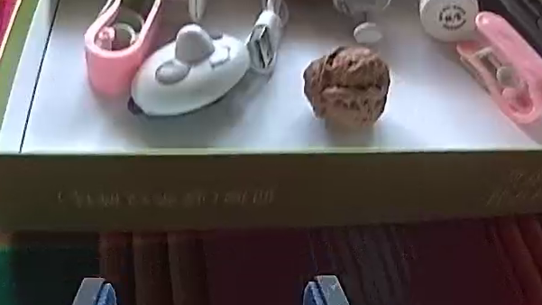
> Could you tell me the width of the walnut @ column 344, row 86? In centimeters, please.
2.9 cm or so.
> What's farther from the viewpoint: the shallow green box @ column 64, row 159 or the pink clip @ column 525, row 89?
I think the pink clip.
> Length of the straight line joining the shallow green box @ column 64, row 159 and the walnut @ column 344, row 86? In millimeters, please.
Around 92 mm.
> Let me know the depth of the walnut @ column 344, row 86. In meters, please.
I'd estimate 0.175 m.
